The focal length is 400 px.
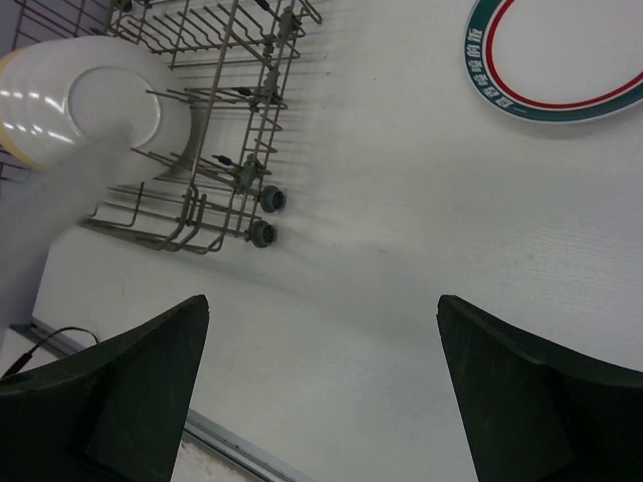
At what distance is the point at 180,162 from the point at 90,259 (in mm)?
265

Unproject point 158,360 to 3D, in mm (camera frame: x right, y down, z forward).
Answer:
(-44, 31, 104)

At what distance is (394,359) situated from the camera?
0.421 metres

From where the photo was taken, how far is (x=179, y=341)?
11.8cm

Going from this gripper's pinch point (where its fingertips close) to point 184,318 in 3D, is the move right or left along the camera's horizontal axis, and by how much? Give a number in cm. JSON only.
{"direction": "left", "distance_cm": 4.2}

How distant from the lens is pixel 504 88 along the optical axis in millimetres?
394

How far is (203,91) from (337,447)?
0.542 metres

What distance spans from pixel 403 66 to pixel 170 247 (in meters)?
0.340

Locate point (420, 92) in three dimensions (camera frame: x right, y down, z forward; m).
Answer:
(0.109, -0.174, 0.455)

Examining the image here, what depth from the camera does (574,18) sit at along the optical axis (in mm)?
385

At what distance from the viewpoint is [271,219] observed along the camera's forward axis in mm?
527

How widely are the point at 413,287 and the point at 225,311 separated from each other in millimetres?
263

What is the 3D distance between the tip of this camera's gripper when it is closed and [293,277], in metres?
0.351

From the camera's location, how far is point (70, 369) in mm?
81

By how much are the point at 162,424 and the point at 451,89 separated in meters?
0.439

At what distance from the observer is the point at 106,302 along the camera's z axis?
668 mm

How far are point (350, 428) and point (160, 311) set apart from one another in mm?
342

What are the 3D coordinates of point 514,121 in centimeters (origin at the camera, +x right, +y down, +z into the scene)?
(19.3, -12.6, 40.1)

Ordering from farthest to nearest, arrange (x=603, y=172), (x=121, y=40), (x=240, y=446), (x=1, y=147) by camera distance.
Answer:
(x=1, y=147) → (x=121, y=40) → (x=240, y=446) → (x=603, y=172)

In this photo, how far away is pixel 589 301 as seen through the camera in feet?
1.138

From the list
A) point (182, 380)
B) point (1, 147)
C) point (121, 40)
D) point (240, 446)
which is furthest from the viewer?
point (1, 147)

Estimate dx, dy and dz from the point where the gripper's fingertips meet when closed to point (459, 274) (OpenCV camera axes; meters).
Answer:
(0.138, 0.008, 0.254)

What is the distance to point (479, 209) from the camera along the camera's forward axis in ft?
1.325

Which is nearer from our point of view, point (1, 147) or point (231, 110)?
point (231, 110)

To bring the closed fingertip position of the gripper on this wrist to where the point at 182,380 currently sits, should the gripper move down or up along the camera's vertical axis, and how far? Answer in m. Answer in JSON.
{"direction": "down", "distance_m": 0.019}

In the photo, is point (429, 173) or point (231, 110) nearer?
point (429, 173)

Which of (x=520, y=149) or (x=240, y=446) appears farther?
(x=240, y=446)
